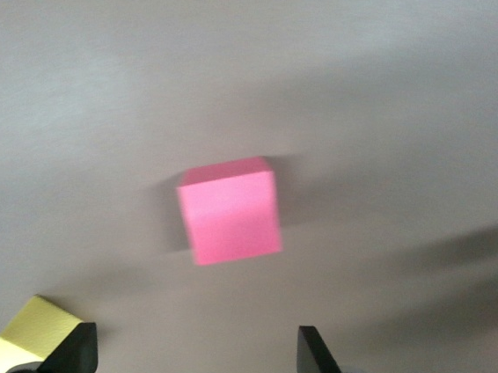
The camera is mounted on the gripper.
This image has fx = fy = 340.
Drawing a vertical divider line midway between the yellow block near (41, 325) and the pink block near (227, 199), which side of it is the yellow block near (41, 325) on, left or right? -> Left
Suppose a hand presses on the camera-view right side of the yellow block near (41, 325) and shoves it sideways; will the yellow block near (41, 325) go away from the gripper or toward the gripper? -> Away from the gripper
